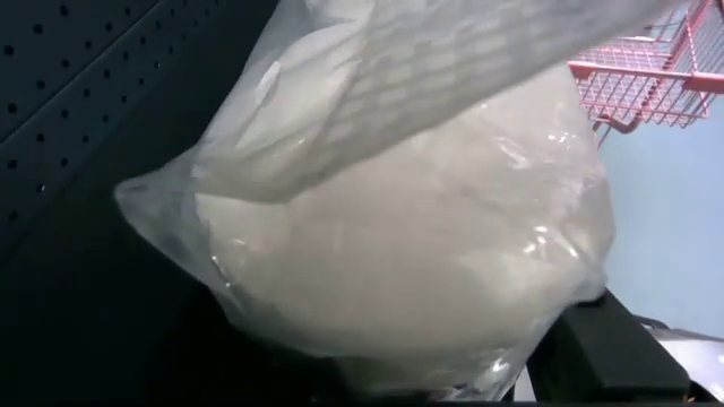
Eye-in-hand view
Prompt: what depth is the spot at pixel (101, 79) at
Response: Around 11.8 inches.

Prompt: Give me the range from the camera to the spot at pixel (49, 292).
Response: Around 9.7 inches.

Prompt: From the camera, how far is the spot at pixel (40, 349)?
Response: Around 9.0 inches.

